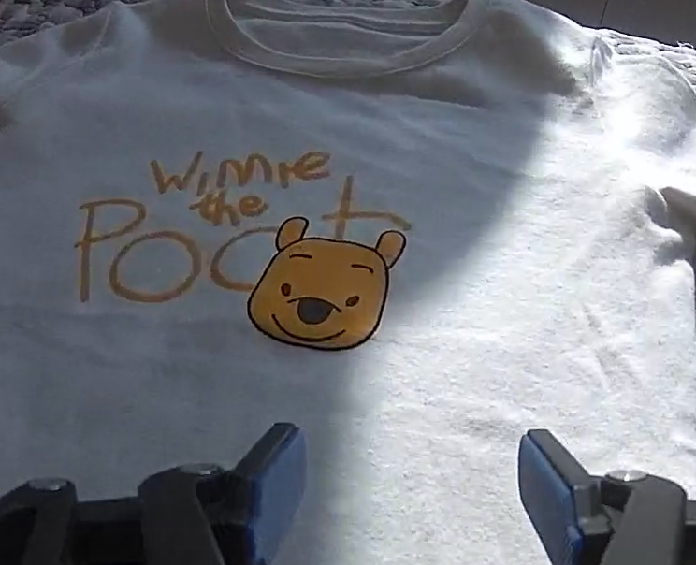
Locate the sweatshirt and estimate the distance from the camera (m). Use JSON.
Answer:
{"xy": [403, 176], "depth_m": 0.280}

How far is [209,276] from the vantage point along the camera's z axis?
251 mm

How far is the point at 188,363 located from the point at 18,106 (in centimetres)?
18.8

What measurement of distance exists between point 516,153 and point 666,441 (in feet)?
0.458

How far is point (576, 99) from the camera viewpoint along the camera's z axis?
0.301m

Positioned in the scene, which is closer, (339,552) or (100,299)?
(339,552)

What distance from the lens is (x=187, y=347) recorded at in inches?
9.08

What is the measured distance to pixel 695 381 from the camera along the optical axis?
0.682 ft

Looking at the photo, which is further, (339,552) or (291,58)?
(291,58)

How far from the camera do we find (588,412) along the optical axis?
0.206 m

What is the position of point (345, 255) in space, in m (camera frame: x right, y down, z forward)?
(-0.001, -0.010, 0.254)

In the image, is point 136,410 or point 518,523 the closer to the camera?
point 518,523

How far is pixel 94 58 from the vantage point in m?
0.350

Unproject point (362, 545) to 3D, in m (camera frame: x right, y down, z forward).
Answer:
(0.003, 0.072, 0.182)

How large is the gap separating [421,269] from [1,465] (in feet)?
0.525

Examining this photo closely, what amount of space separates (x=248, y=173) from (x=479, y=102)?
11.0 centimetres

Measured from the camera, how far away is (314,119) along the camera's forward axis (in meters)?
0.309

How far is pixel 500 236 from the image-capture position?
10.09 inches
